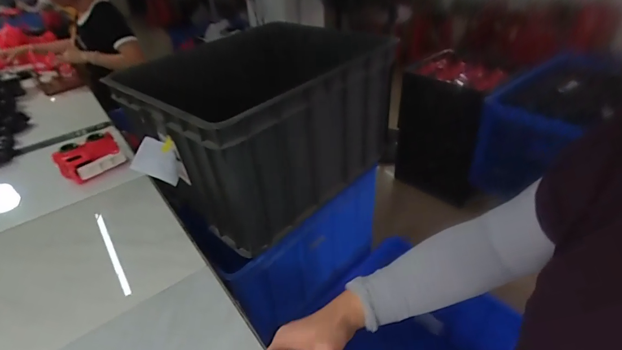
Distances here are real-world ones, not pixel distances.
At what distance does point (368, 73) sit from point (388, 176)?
1236mm

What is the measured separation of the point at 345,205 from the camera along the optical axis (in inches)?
40.00

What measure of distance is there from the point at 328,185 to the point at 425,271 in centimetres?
91.3

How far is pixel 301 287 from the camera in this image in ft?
3.373

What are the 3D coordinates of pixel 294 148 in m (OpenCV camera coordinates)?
(-0.047, -0.077, 1.000)

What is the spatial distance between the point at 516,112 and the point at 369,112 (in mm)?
653

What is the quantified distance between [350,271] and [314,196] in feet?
1.020

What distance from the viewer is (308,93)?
0.708 meters

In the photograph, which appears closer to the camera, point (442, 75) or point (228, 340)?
point (228, 340)

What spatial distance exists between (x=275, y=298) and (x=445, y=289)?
0.673 m

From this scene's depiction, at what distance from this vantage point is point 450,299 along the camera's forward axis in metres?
0.381

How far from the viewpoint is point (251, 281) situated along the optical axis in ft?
2.890

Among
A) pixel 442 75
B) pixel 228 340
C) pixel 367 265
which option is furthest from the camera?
pixel 442 75

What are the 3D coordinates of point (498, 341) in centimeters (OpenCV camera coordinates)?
(53.2, 47.3, 97.1)

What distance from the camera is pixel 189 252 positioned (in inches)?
27.02

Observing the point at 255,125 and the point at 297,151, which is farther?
the point at 297,151

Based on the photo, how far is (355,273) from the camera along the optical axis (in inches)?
45.11

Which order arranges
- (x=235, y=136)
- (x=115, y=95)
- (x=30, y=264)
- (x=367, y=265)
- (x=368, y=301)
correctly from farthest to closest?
1. (x=367, y=265)
2. (x=115, y=95)
3. (x=30, y=264)
4. (x=235, y=136)
5. (x=368, y=301)

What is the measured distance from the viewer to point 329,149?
1101 mm

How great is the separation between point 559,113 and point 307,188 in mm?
1007

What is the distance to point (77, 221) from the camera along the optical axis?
0.722 meters

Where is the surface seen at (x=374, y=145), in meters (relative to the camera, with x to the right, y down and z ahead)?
(0.236, -0.110, 1.268)

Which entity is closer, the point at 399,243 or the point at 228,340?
the point at 228,340
